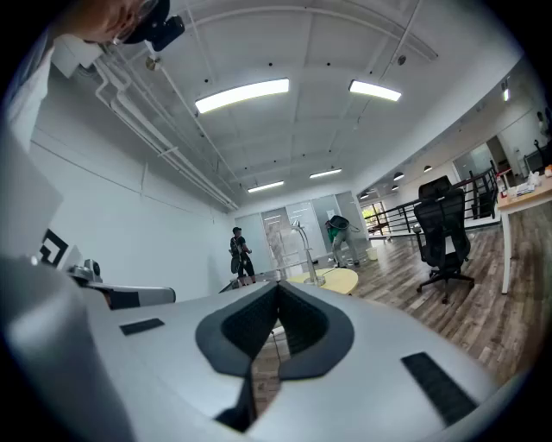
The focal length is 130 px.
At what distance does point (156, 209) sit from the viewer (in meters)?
1.884

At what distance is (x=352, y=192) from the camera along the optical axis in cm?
548.7

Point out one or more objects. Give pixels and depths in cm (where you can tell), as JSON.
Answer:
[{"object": "black office chair", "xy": [442, 236]}, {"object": "round yellow tabletop", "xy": [339, 280], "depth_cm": 78.3}, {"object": "desk lamp", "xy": [308, 253], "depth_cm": 88.5}, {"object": "wood floor", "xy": [483, 302]}]

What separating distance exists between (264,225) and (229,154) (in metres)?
3.020

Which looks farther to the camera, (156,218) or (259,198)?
(259,198)

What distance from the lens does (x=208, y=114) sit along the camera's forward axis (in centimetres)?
221.7

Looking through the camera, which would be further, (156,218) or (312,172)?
(312,172)

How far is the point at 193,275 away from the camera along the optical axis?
2.421 m

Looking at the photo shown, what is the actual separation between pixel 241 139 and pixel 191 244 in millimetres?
2985

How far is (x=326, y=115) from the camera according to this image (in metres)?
2.891

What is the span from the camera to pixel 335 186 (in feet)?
18.305

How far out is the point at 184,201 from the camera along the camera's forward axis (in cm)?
279.0

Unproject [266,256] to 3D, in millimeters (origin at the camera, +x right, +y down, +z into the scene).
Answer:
(-397, 1583, 5154)

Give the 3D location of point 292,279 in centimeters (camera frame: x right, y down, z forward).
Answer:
(14.1, 53.8, 107.4)

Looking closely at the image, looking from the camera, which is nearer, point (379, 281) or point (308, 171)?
point (379, 281)

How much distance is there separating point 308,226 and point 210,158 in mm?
4341

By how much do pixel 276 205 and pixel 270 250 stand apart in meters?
1.908

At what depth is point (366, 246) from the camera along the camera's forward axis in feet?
13.433
